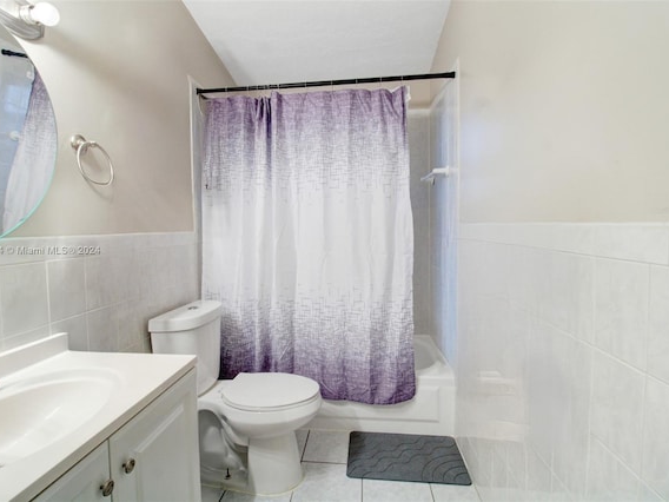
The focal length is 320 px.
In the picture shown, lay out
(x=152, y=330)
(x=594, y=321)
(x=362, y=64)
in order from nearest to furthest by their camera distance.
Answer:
(x=594, y=321), (x=152, y=330), (x=362, y=64)

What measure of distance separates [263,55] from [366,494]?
2640 mm

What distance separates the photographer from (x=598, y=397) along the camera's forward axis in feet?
2.32

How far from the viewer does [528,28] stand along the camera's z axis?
3.23 ft

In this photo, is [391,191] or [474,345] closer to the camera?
[474,345]

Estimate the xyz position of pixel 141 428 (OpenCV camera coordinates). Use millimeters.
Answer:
(-448, 412, 741)

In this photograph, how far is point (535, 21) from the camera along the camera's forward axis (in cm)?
94

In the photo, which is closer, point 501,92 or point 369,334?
point 501,92

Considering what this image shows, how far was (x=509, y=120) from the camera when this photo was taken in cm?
113

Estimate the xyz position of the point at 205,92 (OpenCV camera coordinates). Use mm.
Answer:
(-779, -954, 1930)

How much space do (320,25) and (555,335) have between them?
199 centimetres

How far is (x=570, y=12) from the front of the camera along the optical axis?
0.78 meters

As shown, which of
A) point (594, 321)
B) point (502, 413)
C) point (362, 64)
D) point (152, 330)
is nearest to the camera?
point (594, 321)

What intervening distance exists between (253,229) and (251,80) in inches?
55.4

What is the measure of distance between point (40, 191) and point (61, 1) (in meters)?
0.65

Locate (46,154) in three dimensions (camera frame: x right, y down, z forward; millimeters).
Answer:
(-891, -297, 977)

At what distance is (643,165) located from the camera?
0.60 m

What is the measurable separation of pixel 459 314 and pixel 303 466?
1126 millimetres

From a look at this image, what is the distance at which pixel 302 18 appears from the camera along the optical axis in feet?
6.07

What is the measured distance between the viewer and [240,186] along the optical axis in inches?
74.8

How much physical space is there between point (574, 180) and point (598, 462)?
621 millimetres

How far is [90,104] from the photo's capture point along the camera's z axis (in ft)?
3.80

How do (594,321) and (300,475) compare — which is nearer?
(594,321)
